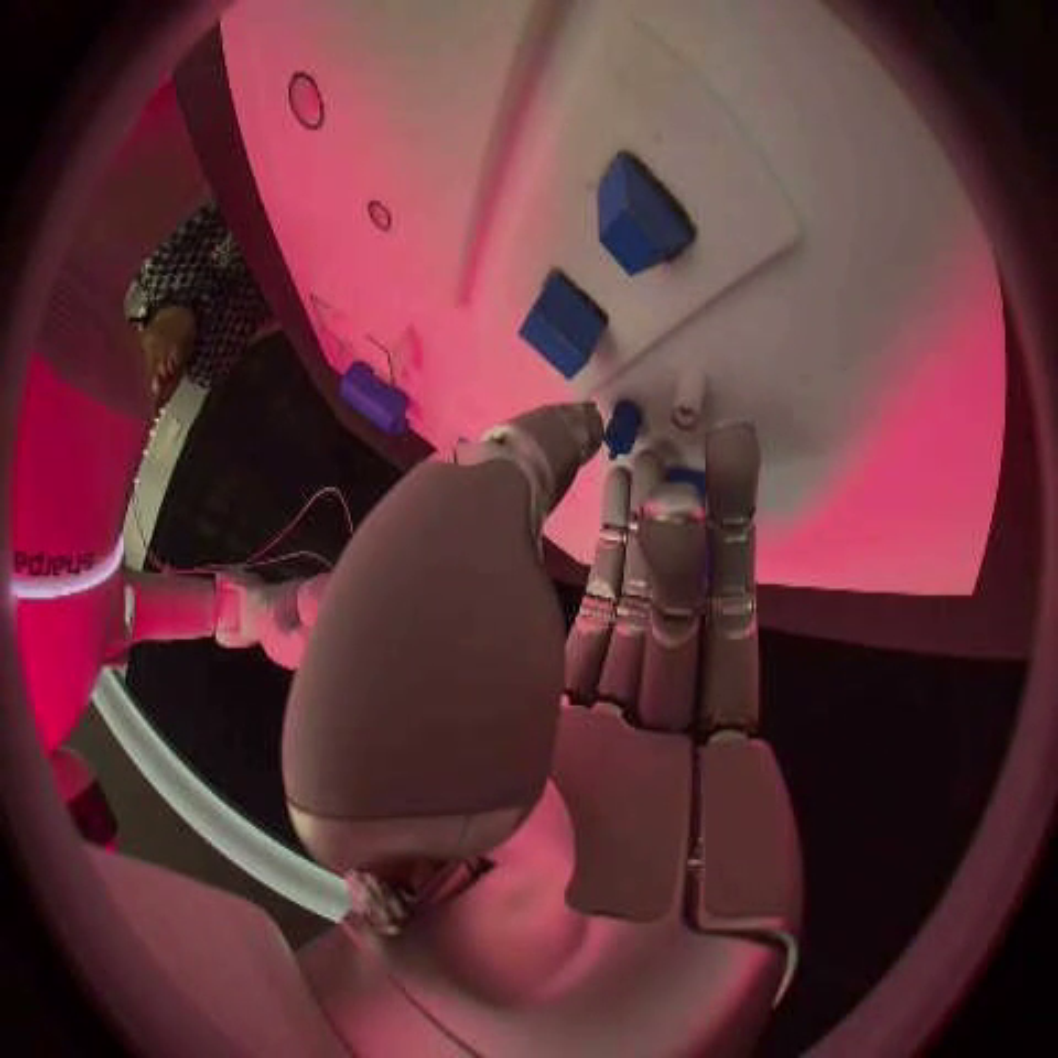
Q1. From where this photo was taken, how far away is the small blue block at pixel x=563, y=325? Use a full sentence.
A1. Seen from the camera, the small blue block at pixel x=563, y=325 lies at a depth of 8 cm.

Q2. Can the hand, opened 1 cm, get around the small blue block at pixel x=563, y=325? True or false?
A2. False

